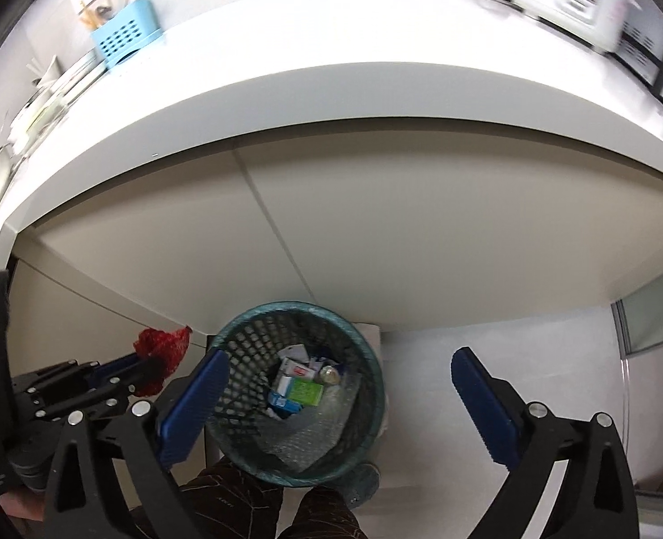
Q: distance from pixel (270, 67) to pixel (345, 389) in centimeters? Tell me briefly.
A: Best guess: 51.3cm.
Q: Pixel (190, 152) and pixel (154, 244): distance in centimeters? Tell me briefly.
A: 17.8cm
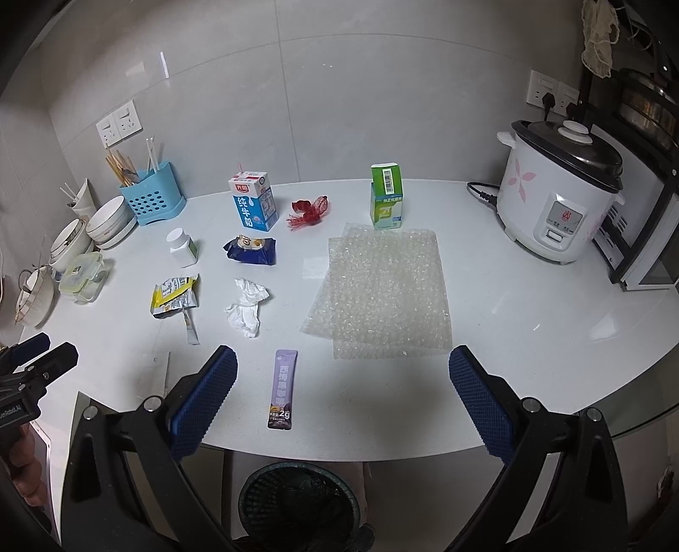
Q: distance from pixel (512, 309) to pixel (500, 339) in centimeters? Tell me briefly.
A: Best guess: 6.1cm.
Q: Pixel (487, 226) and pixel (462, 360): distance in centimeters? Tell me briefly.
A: 45.8cm
